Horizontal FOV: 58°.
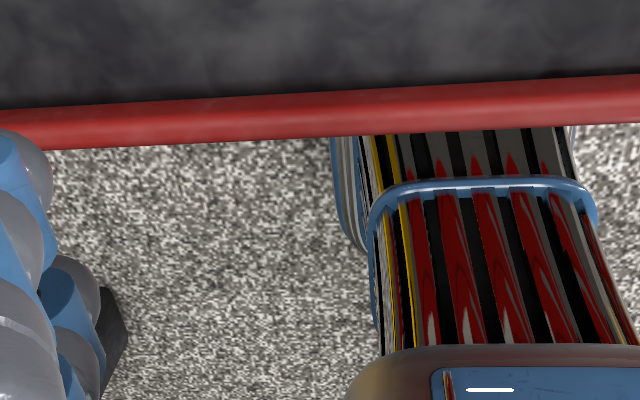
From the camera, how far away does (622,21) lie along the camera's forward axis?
0.320 m

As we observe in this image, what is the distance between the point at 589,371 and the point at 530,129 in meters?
0.461

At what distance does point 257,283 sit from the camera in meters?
1.568

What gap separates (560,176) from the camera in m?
0.755

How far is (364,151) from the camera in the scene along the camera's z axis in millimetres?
971

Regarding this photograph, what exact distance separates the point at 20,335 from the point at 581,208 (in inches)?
30.16

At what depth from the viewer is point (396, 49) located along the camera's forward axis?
339mm

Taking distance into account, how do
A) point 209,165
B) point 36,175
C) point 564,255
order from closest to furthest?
point 36,175, point 564,255, point 209,165

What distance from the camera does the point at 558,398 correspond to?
1.472 feet

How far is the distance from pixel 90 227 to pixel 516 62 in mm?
1378

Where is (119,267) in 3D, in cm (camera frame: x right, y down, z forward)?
(-54.4, 18.3, 157.8)

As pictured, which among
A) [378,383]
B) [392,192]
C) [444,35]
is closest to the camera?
[444,35]

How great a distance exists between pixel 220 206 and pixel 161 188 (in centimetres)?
14.9

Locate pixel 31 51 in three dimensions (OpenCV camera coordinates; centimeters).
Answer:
(-17.8, -9.2, 35.9)

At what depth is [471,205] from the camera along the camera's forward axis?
76.2 centimetres

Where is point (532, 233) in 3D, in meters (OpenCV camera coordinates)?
(0.249, 0.039, 0.680)

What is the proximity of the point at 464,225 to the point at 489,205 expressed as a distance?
0.130ft

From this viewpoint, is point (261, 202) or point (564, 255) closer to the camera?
point (564, 255)

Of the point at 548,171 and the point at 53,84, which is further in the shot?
the point at 548,171

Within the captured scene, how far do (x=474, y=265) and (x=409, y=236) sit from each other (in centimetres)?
8.4

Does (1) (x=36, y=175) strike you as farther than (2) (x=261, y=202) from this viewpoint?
No

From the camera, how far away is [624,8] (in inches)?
12.44

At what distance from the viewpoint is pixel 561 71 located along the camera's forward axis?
0.340m
